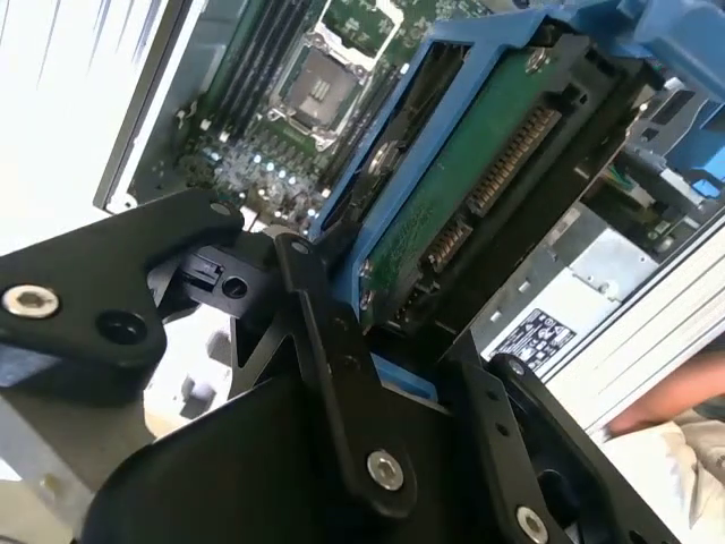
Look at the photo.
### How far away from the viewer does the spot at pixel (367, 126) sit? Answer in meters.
About 0.459 meters.

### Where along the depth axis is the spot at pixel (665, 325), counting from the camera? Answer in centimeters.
I'd estimate 60.4 centimeters.

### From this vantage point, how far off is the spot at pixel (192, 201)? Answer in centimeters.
Estimated at 10.7 centimeters.

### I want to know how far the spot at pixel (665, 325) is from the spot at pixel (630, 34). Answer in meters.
Close to 0.643 meters.

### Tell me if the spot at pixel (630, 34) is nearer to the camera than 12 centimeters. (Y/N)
Y

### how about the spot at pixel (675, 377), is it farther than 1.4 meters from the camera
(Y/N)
N

